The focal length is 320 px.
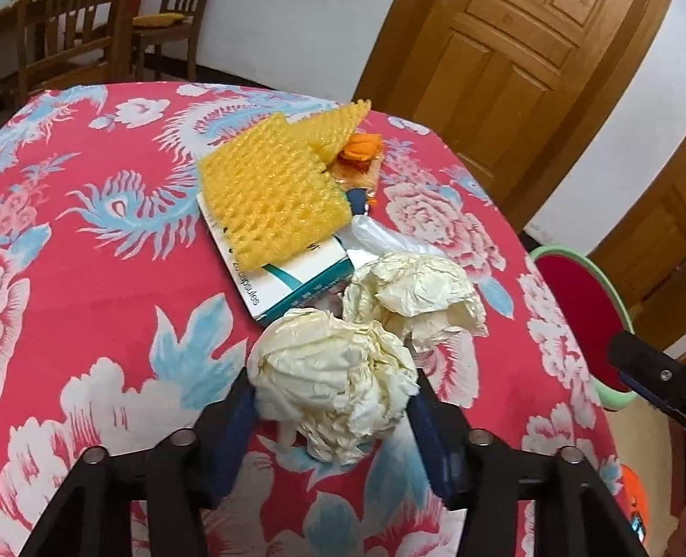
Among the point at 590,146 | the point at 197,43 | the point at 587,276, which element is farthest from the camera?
the point at 197,43

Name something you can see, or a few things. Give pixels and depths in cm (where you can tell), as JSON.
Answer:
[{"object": "tablecloth", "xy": [55, 309]}, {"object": "medicine box", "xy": [291, 273], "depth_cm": 13.6}]

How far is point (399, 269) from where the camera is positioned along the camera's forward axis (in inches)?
5.10

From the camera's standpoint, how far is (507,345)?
20.0 centimetres

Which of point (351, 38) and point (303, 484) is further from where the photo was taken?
point (351, 38)

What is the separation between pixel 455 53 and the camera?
3.786 feet

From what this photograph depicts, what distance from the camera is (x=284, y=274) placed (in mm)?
137

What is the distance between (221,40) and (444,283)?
190.5cm

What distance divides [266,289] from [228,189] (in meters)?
0.06

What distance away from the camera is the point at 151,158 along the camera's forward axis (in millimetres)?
199

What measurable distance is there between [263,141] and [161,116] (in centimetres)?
17.9

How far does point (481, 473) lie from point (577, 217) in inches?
60.87

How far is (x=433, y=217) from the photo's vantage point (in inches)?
10.55

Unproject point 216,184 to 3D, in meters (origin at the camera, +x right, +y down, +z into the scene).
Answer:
(-0.064, -0.049, 0.151)

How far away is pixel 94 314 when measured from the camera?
12.0 cm

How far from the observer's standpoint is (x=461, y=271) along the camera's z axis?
0.435 ft

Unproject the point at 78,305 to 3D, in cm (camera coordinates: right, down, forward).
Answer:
(-13.0, 1.2, 11.8)

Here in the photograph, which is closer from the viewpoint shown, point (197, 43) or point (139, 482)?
point (139, 482)
